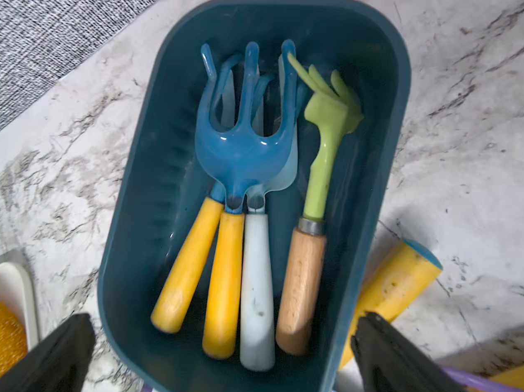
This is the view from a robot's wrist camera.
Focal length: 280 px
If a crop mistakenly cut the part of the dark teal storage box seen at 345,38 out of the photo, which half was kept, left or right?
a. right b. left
b. left
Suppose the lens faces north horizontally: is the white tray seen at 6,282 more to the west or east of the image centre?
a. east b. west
b. west
